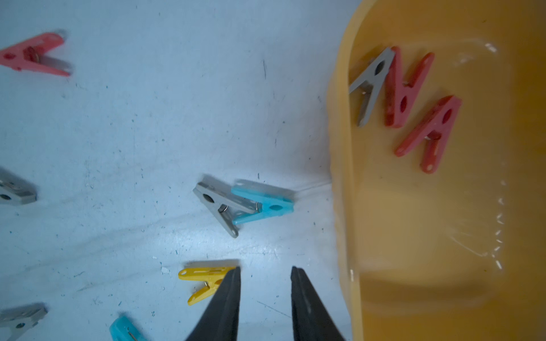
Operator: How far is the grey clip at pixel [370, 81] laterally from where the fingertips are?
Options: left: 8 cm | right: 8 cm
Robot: right: 8 cm
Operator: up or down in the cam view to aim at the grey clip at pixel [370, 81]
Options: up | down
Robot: up
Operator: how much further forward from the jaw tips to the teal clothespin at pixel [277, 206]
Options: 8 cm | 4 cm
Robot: 8 cm
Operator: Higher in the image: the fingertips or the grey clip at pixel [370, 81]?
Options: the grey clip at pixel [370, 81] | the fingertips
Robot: the grey clip at pixel [370, 81]
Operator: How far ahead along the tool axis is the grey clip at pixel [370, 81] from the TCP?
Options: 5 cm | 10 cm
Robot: 10 cm
